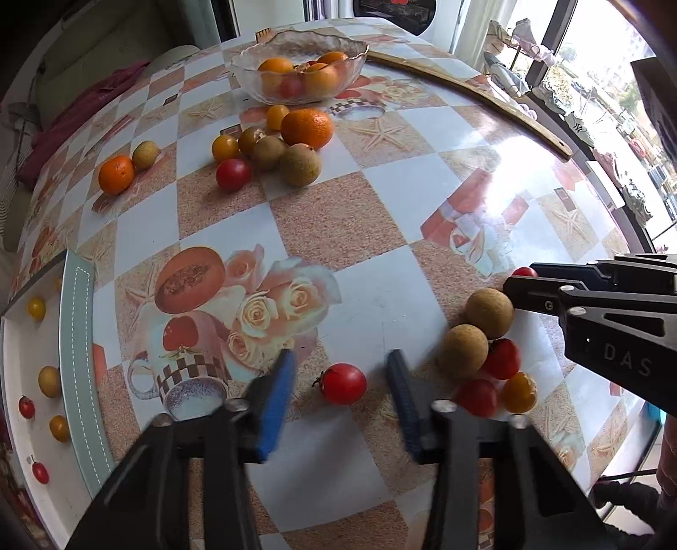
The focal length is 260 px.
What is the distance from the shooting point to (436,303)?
0.136 m

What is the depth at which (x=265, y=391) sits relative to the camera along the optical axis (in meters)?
0.085

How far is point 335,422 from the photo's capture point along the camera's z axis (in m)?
0.117

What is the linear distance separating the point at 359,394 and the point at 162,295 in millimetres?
131

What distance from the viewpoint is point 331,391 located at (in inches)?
4.26

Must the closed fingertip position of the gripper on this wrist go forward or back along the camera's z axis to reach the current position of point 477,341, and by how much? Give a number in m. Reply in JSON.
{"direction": "back", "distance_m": 0.023}

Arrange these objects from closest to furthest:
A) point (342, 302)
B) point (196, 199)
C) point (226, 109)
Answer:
point (342, 302) → point (196, 199) → point (226, 109)

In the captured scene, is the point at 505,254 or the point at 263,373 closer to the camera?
the point at 263,373

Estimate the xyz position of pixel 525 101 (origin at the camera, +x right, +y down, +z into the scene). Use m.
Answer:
(1.076, -1.093, 0.932)

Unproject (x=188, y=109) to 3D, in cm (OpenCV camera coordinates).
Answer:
(-17.1, -20.2, 20.4)

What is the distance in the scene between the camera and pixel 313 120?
147 millimetres

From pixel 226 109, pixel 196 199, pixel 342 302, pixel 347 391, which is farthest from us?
pixel 226 109

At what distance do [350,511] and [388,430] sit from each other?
0.170 ft

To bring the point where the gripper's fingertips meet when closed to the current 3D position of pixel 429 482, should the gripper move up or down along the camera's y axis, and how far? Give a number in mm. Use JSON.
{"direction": "down", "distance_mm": 68}

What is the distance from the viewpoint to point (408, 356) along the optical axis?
0.127m

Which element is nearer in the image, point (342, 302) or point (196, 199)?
point (342, 302)

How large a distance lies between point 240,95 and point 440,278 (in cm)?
26.5

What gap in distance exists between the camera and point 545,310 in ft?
0.327

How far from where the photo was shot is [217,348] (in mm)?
127

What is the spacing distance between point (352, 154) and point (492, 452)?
19.0cm

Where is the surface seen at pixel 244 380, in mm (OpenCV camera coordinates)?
(-50, 47, 123)

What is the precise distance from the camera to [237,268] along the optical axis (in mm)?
142

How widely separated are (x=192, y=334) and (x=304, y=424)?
7.9 centimetres

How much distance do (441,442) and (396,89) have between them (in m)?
0.290

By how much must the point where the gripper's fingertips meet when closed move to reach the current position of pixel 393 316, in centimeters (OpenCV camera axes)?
(2.8, -2.0, 0.3)

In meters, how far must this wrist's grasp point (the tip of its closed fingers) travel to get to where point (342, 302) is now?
0.028
